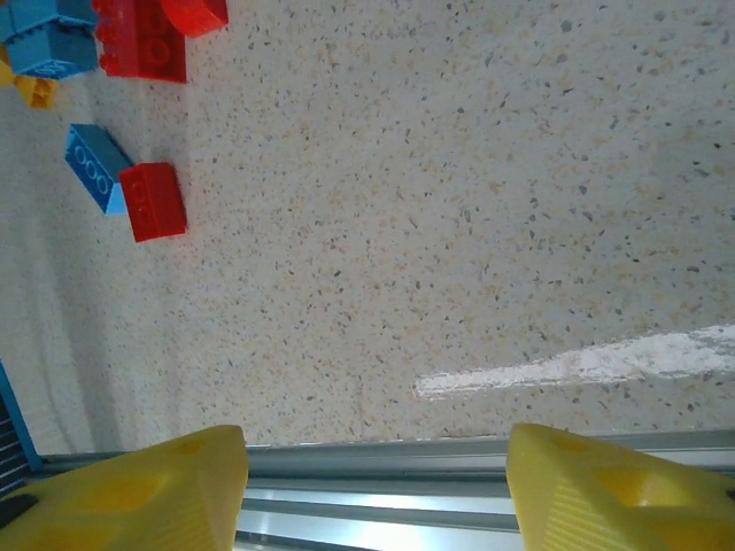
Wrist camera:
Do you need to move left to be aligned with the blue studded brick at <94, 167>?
Yes
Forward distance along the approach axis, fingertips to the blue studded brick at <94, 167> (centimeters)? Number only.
25.3
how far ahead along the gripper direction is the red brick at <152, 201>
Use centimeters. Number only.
21.0
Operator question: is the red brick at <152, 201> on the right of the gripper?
No
